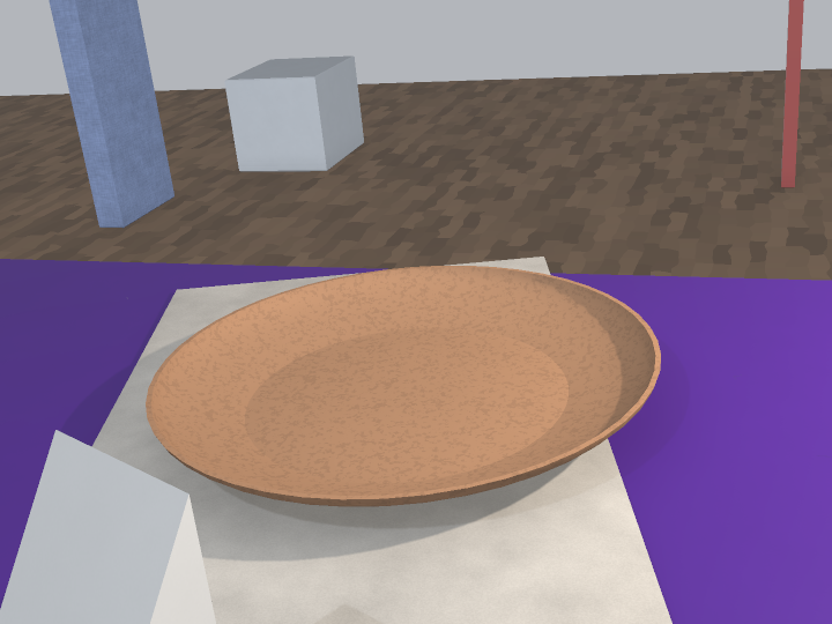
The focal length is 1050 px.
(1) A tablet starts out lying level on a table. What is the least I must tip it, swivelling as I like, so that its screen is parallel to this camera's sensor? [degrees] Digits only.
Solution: 67
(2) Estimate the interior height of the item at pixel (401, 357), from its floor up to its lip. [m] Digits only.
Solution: 0.022
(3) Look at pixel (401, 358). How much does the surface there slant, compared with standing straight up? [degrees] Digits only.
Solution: 90
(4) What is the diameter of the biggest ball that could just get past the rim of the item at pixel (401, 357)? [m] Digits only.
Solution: 0.252
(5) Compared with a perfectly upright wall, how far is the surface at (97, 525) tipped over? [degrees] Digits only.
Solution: 34
